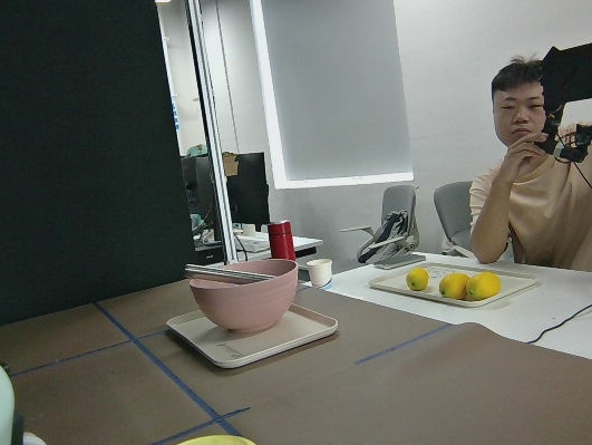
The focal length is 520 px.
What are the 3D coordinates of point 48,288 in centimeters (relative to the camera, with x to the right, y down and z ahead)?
(-61.9, 16.5, 127.0)

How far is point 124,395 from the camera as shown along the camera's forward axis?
713 millimetres

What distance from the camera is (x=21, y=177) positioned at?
124.6 cm

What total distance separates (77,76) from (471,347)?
3.763ft

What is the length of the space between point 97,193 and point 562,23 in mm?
2346

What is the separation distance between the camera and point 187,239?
1.494m

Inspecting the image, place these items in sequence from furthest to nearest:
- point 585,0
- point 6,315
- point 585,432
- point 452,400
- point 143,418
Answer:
point 585,0, point 6,315, point 143,418, point 452,400, point 585,432

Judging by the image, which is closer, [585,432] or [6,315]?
[585,432]

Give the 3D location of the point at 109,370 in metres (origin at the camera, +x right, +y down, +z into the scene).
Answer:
(-0.297, 0.237, 0.814)

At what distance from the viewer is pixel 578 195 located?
1.492 metres

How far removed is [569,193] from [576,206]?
43 mm

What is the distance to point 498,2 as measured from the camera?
278.8 cm

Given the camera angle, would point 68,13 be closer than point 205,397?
No

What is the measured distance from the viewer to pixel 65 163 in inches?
51.27

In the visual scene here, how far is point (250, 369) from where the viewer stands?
2.443 feet

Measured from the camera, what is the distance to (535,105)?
1.499m

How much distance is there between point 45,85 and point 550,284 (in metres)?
1.355

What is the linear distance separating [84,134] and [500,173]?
1.169m

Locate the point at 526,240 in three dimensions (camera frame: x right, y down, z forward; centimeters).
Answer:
(69.9, 5.4, 158.6)

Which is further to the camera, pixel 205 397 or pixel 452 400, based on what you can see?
pixel 205 397

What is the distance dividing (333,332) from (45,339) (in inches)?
23.74

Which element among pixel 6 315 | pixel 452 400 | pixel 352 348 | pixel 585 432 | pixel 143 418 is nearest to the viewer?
pixel 585 432

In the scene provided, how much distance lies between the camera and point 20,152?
1.244 m
